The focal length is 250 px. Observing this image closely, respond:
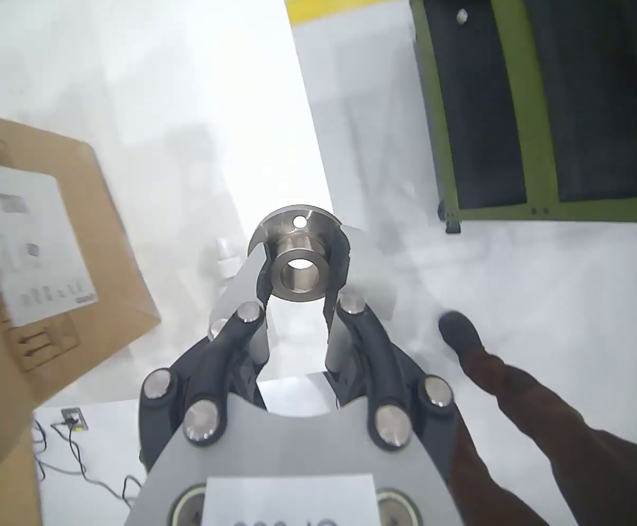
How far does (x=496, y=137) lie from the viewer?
68.8 centimetres

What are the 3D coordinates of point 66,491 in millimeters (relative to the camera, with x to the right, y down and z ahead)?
(-1274, 1177, 1112)

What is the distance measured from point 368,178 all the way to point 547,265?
0.707m

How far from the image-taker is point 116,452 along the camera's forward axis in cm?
108.4

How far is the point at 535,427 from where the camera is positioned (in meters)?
0.561

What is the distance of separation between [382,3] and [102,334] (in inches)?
45.36

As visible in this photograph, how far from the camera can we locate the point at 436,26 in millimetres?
644

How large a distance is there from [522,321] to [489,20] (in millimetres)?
971

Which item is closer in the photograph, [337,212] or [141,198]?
[141,198]

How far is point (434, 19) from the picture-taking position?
64.2 centimetres

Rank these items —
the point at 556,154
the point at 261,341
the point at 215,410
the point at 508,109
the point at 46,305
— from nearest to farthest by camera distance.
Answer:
the point at 215,410 < the point at 261,341 < the point at 46,305 < the point at 556,154 < the point at 508,109

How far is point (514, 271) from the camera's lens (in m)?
0.892

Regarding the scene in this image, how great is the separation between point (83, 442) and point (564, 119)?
199.1cm

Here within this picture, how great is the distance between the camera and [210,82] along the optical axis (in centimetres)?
25.3

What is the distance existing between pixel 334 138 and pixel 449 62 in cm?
38.6

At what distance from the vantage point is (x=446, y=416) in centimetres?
6.6

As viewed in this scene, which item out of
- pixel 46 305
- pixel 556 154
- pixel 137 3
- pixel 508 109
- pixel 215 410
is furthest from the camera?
pixel 508 109

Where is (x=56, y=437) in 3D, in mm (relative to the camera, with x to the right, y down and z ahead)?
(-1272, 860, 1087)

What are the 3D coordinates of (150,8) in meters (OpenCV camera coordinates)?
(-0.190, -0.289, 0.239)

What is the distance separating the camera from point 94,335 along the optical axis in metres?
0.223

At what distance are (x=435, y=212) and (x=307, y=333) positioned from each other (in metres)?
0.741

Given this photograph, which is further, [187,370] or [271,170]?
[271,170]

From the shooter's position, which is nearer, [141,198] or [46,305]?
[46,305]
